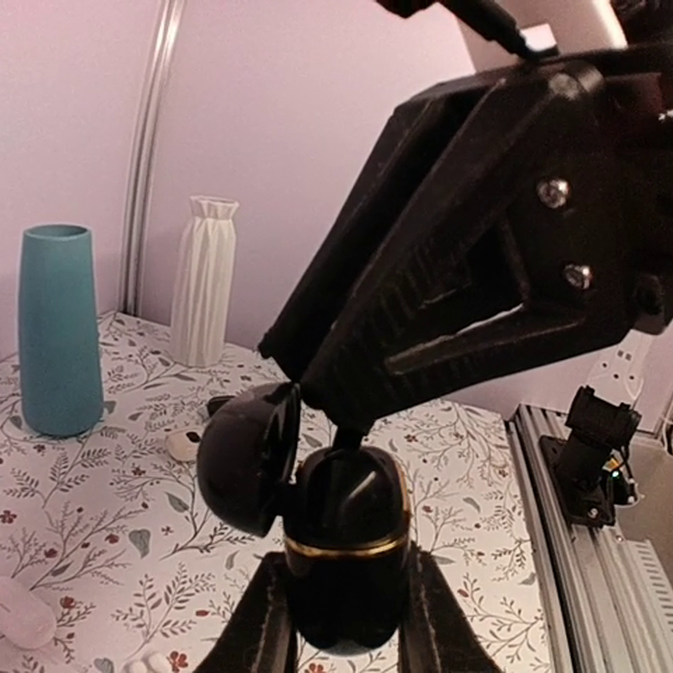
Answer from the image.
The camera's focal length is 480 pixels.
Q: If something moved straight from the lens to each object at the same pace, which trip, to the teal vase seen at column 62, row 391 or the white vase seen at column 202, row 288, would be slower?
A: the white vase
Q: Suppose a laser rangefinder on the camera measures both. Which reflection returns sooner, the teal vase seen at column 62, row 391 or the white vase seen at column 202, row 288?
A: the teal vase
Q: Suppose I flip the picture like a mirror. Where does the white vase seen at column 202, row 288 land relative to the teal vase seen at column 62, row 391: left or right?
A: left
Q: If the arm picks up objects in order from the left of the image to the right, which does it grab first, the white vase seen at column 202, row 288 or the teal vase seen at column 62, row 391?
A: the teal vase
Q: If the image were displayed upside down on a monitor, which of the teal vase seen at column 62, row 391 or the white vase seen at column 202, row 288 would a viewer see further down the screen?
A: the white vase
